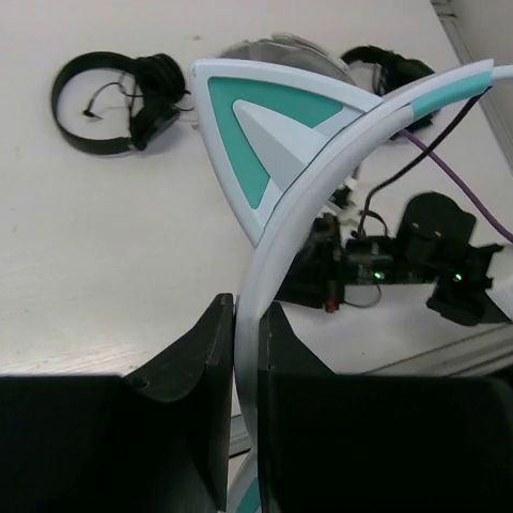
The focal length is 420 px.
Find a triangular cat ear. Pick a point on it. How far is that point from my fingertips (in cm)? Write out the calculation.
Where the fingertips would meet: at (248, 307), depth ~ 14.9 cm
Triangular cat ear: at (269, 117), depth ~ 11.6 cm
Forward = object depth - fingertip depth = 11.6 - 14.9 = -3.3 cm
Right of the fingertips ~ 0.7 cm
Down from the fingertips ~ -5.6 cm
Distance = sqrt(forward**2 + right**2 + down**2) = sqrt((-3.3)**2 + 0.7**2 + (-5.6)**2) = 6.5 cm
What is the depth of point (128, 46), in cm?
60.9
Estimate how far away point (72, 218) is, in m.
0.507
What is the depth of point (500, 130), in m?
0.798
